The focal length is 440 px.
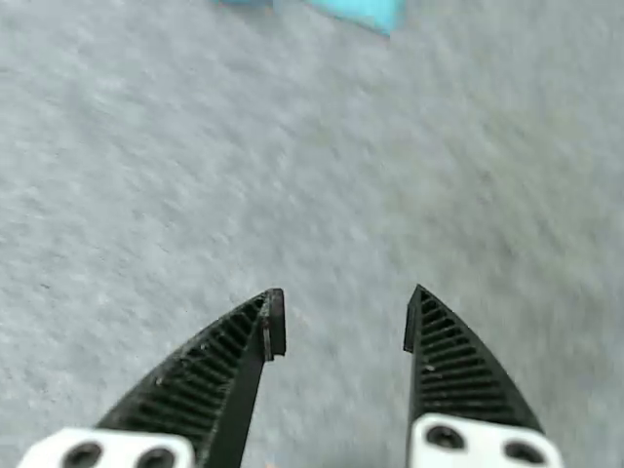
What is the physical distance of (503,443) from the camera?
0.235ft

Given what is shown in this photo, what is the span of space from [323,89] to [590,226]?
18.8 cm

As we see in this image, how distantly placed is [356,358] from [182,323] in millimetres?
112

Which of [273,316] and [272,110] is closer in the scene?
[273,316]

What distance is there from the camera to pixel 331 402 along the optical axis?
11.08 inches

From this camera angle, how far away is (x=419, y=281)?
28.0cm

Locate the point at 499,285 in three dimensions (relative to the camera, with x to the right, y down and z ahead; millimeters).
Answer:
(125, 35, 280)

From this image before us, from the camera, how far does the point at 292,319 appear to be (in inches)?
11.03

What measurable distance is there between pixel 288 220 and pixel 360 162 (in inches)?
2.29

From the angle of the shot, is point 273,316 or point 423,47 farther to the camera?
point 423,47

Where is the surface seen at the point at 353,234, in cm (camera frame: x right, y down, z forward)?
(3.3, 0.3, 27.9)

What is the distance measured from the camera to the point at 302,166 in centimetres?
27.7

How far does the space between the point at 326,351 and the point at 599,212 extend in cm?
19.3

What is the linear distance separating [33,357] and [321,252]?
192 mm

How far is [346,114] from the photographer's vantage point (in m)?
0.28

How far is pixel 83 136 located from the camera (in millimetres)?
276

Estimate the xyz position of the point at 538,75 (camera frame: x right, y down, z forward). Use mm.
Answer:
(149, -96, 279)

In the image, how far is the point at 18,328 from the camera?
0.28 metres

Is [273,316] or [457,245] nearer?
[273,316]

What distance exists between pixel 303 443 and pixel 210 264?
127 mm

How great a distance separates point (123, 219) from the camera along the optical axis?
0.911 ft
